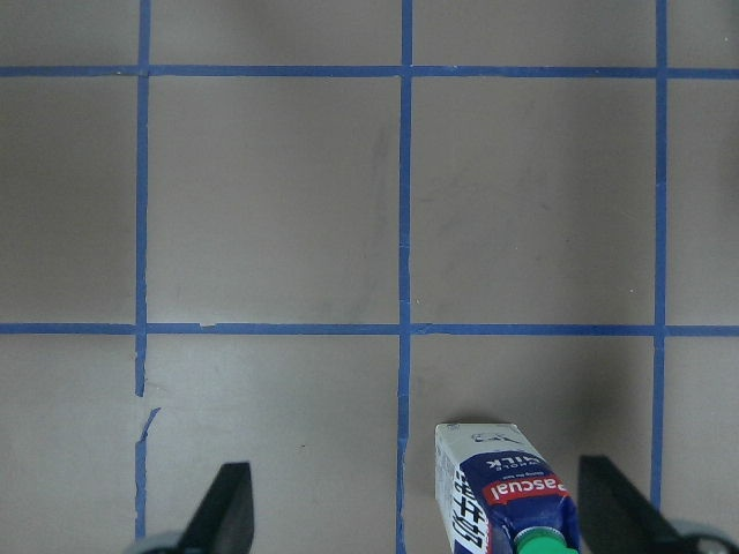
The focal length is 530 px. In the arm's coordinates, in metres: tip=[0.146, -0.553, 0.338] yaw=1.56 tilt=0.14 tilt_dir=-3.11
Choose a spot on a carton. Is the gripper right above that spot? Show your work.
Carton: pixel (508, 491)
Where the gripper would land: (389, 354)
Gap right in the image ≈ 0.071 m
Gap up in the image ≈ -0.069 m
Image right, in the arm's axes = (cos(yaw), sin(yaw)) = (cos(1.56), sin(1.56)) = (0.011, 1.000)
Image up, in the arm's axes = (-sin(yaw), cos(yaw)) = (-1.000, 0.011)
Move = gap right × image right + gap up × image up = 0.071 × (0.011, 1.000) + (-0.069) × (-1.000, 0.011) = (0.070, 0.070) m
Target = tip + move = (0.146, -0.553) + (0.070, 0.070) = (0.216, -0.483) m
Length of the move = √(0.070² + 0.070²) = 0.099 m
Lined up (within 0.02 m)? 0.099 ≥ 0.02, so no
